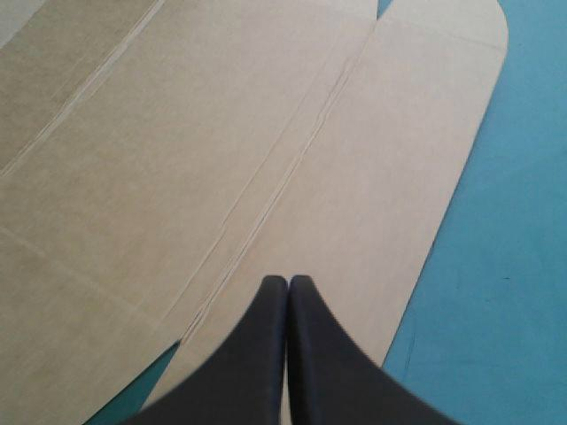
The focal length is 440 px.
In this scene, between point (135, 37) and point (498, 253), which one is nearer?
point (498, 253)

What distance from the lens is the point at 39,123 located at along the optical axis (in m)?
0.333

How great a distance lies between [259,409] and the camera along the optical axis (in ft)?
0.202

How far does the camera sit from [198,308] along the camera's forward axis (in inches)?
9.71

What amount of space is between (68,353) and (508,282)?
0.244 metres

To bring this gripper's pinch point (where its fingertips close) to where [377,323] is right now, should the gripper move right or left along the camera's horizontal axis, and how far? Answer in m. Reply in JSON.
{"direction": "right", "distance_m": 0.050}

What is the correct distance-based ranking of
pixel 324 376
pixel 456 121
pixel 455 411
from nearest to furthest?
pixel 324 376
pixel 455 411
pixel 456 121

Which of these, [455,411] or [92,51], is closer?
[455,411]

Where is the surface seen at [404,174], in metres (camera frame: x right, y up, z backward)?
(0.082, 0.011, -0.294)

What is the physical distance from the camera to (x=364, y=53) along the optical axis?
37.0 centimetres

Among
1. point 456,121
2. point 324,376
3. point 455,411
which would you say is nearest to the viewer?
point 324,376

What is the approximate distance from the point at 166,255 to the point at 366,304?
0.122 m

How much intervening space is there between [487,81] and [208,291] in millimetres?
264

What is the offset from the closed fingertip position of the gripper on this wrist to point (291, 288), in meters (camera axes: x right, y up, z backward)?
(0.001, 0.008, 0.014)

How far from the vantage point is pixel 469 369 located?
0.223 m

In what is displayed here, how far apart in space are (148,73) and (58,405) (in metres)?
0.250

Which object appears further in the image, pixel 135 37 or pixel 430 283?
pixel 135 37

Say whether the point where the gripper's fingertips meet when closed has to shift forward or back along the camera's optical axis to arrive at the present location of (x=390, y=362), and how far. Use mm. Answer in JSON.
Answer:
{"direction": "forward", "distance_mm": 105}

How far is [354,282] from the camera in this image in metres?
0.252

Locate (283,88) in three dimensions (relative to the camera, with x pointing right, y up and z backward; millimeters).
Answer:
(1, 82, -349)

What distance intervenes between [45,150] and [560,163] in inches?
14.03

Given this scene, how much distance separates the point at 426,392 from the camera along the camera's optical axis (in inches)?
8.60

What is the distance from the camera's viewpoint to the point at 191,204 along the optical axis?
0.941ft

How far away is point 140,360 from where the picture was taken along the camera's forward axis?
0.762 feet

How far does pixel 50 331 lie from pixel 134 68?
220mm

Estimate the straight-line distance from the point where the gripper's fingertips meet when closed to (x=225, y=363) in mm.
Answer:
47

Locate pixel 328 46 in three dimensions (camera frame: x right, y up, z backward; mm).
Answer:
(39, 125, -378)
